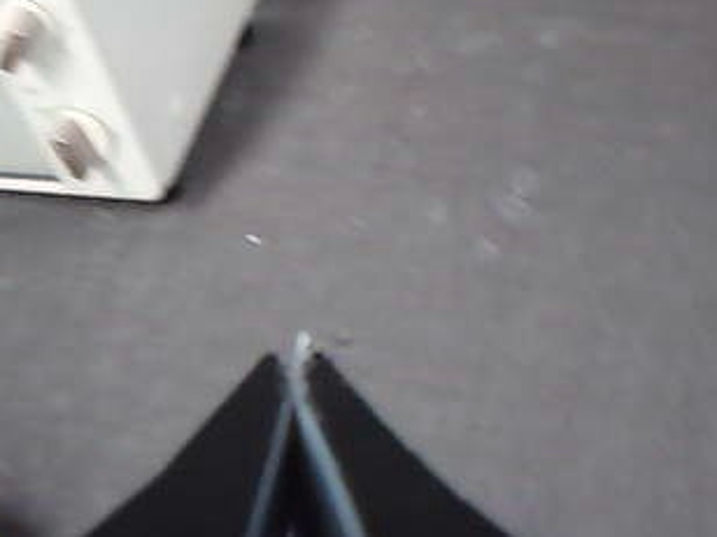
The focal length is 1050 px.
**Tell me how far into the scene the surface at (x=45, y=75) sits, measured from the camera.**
518 mm

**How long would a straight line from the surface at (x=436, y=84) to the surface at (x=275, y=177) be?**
117 mm

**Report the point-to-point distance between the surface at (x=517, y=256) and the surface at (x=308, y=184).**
132 mm

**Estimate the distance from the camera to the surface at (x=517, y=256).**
553 mm

